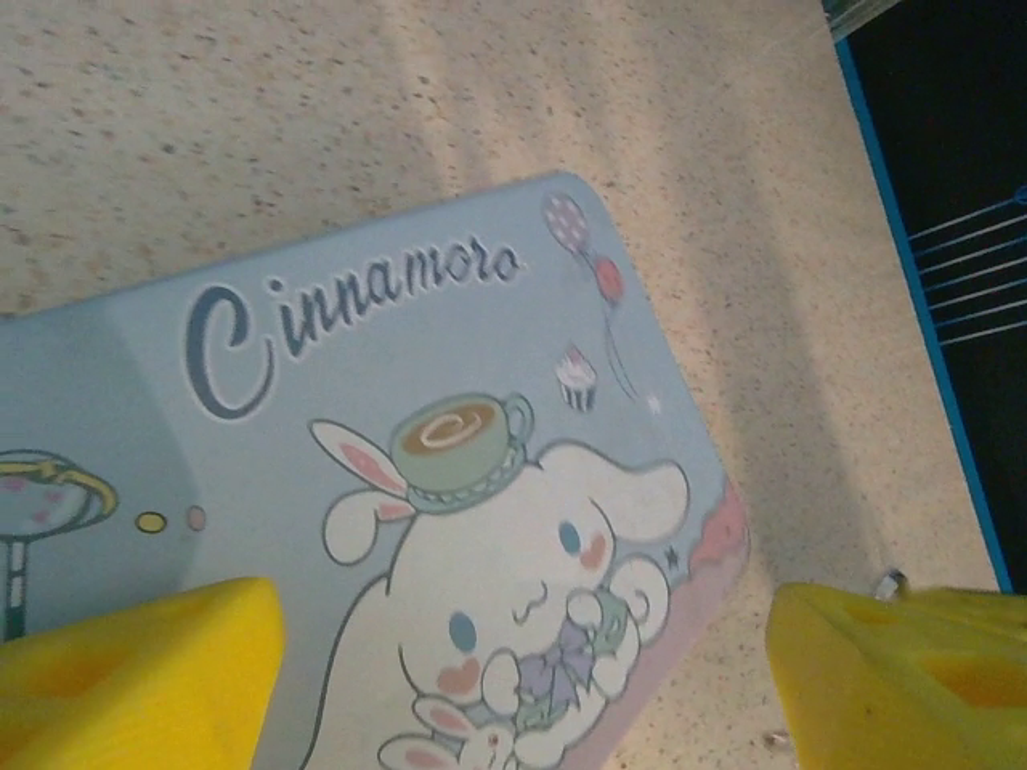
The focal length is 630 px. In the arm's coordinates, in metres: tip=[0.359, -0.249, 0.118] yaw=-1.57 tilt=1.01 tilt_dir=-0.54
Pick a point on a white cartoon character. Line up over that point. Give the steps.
White cartoon character: at (501, 608)
Spot straight below the gripper: (415, 611)
Gap right in the image ≈ 0.020 m
Gap up in the image ≈ 0.001 m
Image right, in the arm's axes = (cos(yaw), sin(yaw)) = (cos(-1.57), sin(-1.57)) = (0.001, -1.000)
Image up, in the arm's axes = (-sin(yaw), cos(yaw)) = (1.000, 0.001)
Move = gap right * image right + gap up * image up = 0.020 * (0.001, -1.000) + 0.001 * (1.000, 0.001) = (0.001, -0.020) m
New position = tip + move = (0.359, -0.249) + (0.001, -0.020) = (0.360, -0.269) m
Distance to move = sqrt(0.001^2 + (-0.020)^2) = 0.02002 m
Lined up before moving (within 0.02 m)? 0.02002 >= 0.02, so no
